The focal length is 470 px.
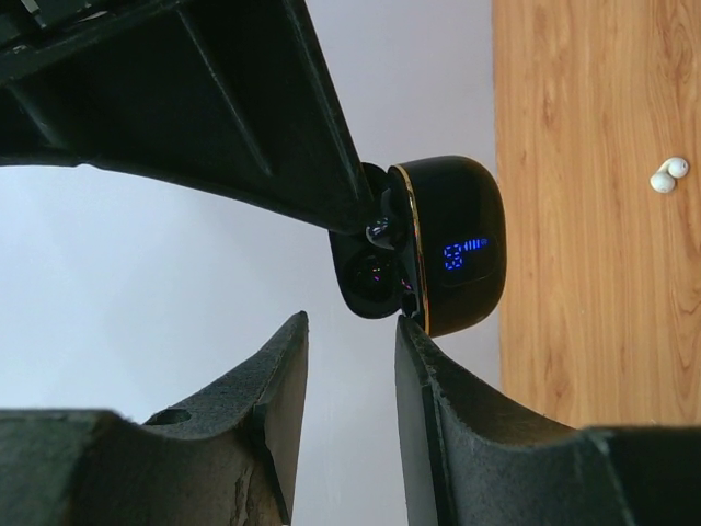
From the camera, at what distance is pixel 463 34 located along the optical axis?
705 millimetres

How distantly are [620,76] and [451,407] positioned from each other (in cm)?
44.4

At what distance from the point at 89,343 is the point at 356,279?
566 mm

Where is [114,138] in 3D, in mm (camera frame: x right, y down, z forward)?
(-56, -30, 114)

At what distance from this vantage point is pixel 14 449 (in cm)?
3.3

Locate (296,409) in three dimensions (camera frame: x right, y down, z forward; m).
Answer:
(-0.013, 0.034, 0.111)

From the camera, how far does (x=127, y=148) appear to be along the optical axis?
0.12 m

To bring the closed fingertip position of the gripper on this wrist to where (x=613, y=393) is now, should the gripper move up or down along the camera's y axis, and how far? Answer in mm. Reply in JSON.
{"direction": "down", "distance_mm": 98}

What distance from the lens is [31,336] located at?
1.951 ft

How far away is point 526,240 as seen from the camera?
1.926 ft

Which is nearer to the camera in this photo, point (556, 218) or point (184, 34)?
point (184, 34)

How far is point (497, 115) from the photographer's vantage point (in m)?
0.68

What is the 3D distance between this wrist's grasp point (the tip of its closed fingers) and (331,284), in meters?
0.50

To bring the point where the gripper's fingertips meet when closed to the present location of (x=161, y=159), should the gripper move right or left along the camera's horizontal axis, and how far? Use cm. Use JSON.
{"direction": "left", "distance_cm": 4.8}

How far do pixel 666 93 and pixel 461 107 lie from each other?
357 millimetres

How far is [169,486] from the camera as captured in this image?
1.72 inches

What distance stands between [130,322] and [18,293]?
0.469 ft

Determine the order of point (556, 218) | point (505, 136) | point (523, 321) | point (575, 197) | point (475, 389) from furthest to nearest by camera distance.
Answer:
point (505, 136)
point (523, 321)
point (556, 218)
point (575, 197)
point (475, 389)

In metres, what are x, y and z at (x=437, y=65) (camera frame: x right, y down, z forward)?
(0.129, -0.291, 0.696)

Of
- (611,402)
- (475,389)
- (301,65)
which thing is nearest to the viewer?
(475,389)

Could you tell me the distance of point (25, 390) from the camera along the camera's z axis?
0.59 m

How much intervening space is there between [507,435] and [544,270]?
51.8cm

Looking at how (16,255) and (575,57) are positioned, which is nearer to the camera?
(575,57)

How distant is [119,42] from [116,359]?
585 millimetres

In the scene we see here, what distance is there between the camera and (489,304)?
13.7cm

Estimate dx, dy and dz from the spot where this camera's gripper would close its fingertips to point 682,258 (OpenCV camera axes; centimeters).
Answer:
(24.4, -2.3, 19.2)

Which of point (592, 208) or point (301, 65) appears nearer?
point (301, 65)
